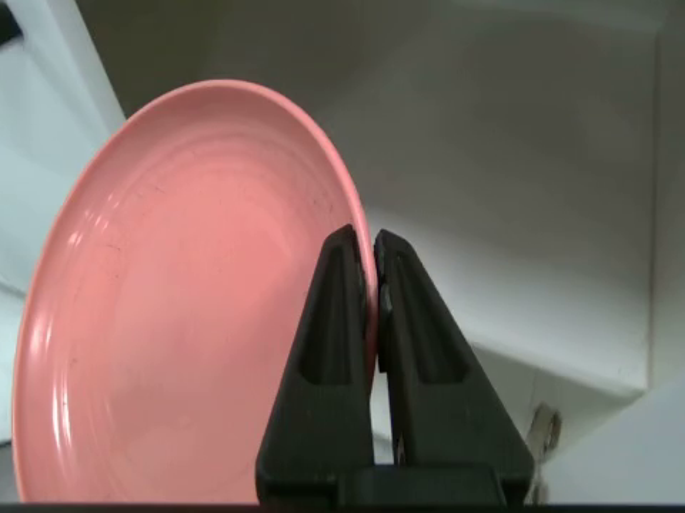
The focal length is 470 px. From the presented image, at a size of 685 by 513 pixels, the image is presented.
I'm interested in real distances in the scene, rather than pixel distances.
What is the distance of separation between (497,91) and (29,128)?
421mm

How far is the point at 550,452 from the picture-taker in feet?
1.405

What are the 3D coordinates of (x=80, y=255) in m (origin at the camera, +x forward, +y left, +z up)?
(0.183, 0.106, 0.000)

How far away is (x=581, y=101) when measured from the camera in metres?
0.462

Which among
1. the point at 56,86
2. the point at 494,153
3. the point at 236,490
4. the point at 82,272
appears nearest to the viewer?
the point at 236,490

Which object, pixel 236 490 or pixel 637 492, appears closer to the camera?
pixel 236 490

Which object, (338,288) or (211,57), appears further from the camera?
(211,57)

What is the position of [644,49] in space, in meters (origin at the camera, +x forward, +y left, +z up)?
(0.510, -0.329, 0.227)

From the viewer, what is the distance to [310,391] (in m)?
0.076

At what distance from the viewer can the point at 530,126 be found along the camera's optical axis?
445 mm

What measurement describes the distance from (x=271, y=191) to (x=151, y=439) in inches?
3.84

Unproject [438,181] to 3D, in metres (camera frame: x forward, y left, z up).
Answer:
(0.410, -0.083, 0.065)

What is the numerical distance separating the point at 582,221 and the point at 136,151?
0.341 m

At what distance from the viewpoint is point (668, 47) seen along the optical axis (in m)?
0.468

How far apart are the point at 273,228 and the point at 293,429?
3.46 inches

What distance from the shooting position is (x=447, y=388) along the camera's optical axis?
7.7 cm

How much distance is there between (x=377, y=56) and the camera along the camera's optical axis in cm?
52.8

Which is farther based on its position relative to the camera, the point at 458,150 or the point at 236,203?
the point at 458,150

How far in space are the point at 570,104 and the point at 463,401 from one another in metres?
0.469

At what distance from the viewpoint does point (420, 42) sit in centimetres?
54.1

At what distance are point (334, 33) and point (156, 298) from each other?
479 mm

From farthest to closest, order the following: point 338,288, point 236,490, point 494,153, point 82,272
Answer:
point 494,153, point 82,272, point 236,490, point 338,288

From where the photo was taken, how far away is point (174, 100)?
0.155 m
